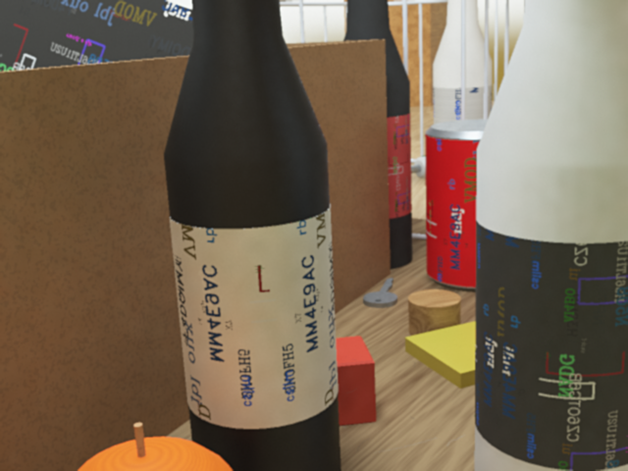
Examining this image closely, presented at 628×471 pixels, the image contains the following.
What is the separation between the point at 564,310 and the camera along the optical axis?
0.231 m

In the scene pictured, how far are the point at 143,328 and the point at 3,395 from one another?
7.4 cm

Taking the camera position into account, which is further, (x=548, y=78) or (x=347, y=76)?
(x=347, y=76)

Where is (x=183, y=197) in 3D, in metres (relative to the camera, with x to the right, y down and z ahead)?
(-0.045, -0.013, 0.266)

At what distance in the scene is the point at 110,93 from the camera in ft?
1.006

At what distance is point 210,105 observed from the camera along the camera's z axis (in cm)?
25.7

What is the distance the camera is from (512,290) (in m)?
0.239

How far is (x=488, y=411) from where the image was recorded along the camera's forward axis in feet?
0.852

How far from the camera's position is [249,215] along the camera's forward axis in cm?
25.9

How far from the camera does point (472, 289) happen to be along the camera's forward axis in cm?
52.4

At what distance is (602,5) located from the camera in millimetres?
221

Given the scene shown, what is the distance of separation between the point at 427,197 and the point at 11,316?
1.077 ft

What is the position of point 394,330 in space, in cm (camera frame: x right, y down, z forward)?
(4.9, 5.8, 46.8)

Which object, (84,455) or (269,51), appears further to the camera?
(84,455)

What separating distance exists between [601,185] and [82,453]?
22.2cm

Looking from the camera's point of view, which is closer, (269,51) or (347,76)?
(269,51)

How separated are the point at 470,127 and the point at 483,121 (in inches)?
1.26
